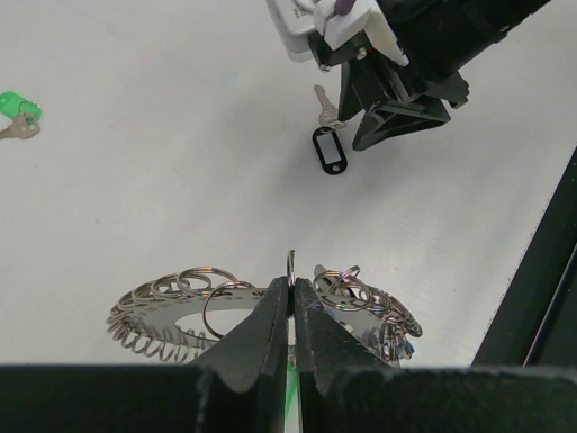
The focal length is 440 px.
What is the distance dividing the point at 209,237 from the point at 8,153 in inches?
7.99

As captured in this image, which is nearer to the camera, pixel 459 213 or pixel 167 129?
pixel 459 213

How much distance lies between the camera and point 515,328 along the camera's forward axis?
1.049ft

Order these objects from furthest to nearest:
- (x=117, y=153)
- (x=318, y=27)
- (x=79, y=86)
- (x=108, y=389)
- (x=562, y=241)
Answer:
(x=79, y=86), (x=117, y=153), (x=562, y=241), (x=318, y=27), (x=108, y=389)

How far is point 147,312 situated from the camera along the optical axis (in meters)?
0.189

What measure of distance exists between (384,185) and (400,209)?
2.6cm

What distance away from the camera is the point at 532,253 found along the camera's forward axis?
345 millimetres

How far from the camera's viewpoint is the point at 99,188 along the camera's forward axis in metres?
0.376

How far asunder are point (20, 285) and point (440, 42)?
34.3 centimetres

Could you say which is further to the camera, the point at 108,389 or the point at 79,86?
the point at 79,86

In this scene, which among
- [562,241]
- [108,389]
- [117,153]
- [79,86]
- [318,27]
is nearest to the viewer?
[108,389]

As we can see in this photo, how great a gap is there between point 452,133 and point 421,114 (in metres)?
0.113

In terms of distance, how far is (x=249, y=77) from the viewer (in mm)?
426

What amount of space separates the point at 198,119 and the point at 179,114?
1.9 centimetres

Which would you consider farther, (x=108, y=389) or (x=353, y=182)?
(x=353, y=182)

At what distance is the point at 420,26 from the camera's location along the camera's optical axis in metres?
0.254

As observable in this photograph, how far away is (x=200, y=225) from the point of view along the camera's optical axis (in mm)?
359

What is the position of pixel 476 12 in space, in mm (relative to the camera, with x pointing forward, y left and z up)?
(240, -102, 110)

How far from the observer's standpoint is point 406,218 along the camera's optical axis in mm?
357

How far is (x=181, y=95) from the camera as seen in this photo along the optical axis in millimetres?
419

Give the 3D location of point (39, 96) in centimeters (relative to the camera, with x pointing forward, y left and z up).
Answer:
(42.1, 23.4, 11.3)

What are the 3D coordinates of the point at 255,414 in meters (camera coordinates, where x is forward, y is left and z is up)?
(0.047, 0.004, -0.021)

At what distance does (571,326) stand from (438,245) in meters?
0.112
